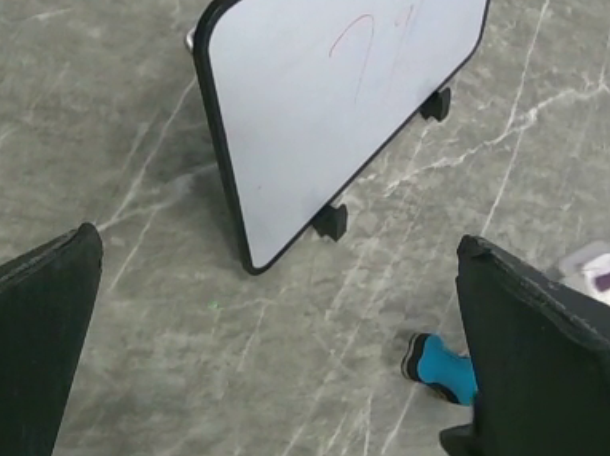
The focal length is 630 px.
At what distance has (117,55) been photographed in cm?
38.5

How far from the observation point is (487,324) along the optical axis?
0.126 m

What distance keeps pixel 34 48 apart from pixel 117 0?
62mm

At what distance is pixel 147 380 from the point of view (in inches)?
15.56

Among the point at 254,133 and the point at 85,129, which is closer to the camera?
the point at 254,133

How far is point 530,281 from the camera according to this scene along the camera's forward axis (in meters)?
0.111

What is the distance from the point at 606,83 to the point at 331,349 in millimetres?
465

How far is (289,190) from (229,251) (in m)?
0.069

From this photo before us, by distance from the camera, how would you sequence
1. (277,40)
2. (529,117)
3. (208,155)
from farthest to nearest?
(529,117), (208,155), (277,40)

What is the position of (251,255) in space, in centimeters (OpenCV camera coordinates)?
(-3.3, 1.7, 39.5)

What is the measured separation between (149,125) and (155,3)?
0.267ft

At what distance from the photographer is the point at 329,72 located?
1.155 ft

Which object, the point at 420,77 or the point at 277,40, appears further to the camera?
the point at 420,77

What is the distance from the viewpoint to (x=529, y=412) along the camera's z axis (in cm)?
10.4

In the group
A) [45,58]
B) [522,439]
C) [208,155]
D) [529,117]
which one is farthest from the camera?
[529,117]

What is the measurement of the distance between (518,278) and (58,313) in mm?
89

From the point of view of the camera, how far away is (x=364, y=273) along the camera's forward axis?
1.618 ft

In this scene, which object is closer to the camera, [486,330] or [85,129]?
[486,330]

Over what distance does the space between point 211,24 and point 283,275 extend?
0.232 m

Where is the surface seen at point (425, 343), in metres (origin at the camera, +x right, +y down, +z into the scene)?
(0.095, 0.090, 0.502)

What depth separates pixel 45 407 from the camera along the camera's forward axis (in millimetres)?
123

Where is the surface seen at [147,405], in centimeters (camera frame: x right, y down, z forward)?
(-9.7, 10.9, 39.5)

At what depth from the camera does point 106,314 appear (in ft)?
1.250
